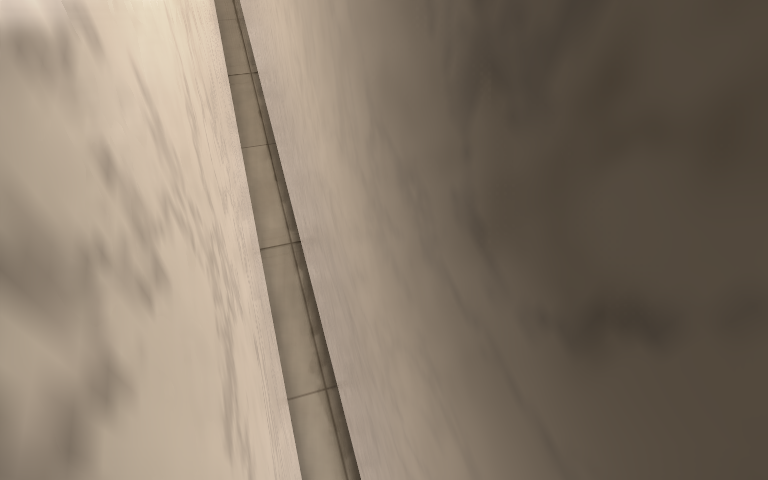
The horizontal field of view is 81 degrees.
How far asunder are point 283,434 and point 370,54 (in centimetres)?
54.3

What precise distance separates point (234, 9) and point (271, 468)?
226.9 cm

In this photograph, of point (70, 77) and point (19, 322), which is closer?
point (19, 322)

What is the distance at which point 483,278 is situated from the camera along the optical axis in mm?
190

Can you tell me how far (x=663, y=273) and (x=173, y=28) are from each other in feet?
1.142

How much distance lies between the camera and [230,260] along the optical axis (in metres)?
0.390

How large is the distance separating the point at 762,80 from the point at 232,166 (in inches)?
29.19

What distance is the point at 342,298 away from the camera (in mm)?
656

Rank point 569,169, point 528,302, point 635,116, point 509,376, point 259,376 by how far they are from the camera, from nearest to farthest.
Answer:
point 635,116 → point 569,169 → point 528,302 → point 509,376 → point 259,376

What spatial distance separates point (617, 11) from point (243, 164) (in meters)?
1.428

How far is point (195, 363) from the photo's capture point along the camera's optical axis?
0.569ft

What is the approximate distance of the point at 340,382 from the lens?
972mm

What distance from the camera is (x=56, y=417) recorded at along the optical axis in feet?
0.229

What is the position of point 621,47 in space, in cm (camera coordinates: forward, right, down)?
(10.0, 5.3, -4.3)

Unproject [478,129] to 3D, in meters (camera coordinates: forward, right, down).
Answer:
(0.169, 0.036, -0.042)

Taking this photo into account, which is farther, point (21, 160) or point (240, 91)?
point (240, 91)

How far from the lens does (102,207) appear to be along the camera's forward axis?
108 mm

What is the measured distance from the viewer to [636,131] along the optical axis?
0.100 m

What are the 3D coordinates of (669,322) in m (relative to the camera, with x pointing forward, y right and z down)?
(0.102, 0.065, 0.019)

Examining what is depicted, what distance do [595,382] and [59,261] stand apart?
0.137m

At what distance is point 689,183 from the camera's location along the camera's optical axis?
9.0 cm

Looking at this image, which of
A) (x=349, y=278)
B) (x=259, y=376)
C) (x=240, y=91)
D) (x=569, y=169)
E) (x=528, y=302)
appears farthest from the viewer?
(x=240, y=91)

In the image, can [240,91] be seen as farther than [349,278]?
Yes
